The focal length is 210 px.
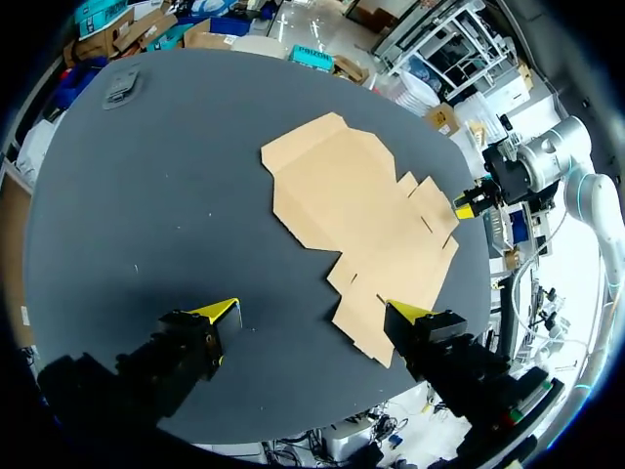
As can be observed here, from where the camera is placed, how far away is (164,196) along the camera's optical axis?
19.6 cm

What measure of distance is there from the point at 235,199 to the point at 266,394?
0.800 ft

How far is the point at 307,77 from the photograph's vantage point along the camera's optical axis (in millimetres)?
345

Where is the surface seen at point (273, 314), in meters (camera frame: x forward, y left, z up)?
(0.220, 0.046, -0.097)

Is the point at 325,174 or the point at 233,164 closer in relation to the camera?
the point at 233,164

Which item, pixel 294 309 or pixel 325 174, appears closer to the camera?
pixel 294 309

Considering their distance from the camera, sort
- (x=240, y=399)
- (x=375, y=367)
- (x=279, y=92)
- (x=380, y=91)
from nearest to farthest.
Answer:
(x=240, y=399)
(x=375, y=367)
(x=279, y=92)
(x=380, y=91)

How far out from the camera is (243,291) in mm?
213

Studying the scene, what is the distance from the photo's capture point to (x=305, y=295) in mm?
240

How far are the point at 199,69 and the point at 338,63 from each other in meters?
1.744

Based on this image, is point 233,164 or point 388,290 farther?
point 388,290

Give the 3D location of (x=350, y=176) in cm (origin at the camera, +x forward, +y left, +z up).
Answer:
(31.3, -5.6, 8.4)

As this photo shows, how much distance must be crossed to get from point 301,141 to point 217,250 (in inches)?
7.77

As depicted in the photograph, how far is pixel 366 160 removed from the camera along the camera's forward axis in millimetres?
339

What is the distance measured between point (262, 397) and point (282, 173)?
0.292m

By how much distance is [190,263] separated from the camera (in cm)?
19.5

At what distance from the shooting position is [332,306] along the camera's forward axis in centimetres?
25.1

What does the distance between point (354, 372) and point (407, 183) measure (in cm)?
35.0

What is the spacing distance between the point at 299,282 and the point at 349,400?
202 millimetres

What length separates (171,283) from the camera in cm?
18.0

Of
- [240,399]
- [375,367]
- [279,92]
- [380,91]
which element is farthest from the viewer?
[380,91]

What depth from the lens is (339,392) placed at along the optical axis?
0.223 metres

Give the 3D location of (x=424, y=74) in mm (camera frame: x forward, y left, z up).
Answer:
(2074, -1626, 2288)
